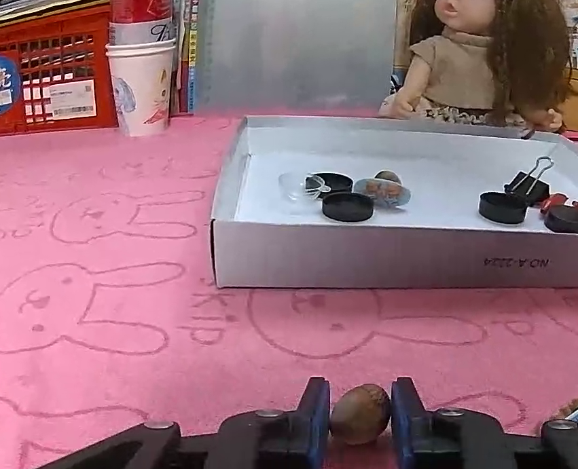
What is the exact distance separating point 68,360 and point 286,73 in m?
0.452

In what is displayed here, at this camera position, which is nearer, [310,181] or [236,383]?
[236,383]

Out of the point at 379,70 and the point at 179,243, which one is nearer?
the point at 179,243

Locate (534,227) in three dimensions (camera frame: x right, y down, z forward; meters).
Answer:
(0.167, -0.006, 0.319)

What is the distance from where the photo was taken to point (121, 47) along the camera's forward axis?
18.75 inches

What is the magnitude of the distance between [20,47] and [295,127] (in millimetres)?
377

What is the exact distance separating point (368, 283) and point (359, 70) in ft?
1.287

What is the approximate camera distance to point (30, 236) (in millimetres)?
305

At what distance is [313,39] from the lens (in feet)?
1.847

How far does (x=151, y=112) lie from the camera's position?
1.710ft

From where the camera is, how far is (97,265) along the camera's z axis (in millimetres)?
270

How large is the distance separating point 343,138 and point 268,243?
0.765 ft

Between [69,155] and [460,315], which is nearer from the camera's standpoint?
[460,315]

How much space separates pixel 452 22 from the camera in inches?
18.39

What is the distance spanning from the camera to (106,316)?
0.228m

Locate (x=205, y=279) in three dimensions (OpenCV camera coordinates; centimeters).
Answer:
(-4.3, 2.3, 25.9)

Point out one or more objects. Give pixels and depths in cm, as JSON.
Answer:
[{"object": "table", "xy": [49, 236], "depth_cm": 30.4}]

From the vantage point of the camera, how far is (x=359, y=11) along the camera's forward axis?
0.551m
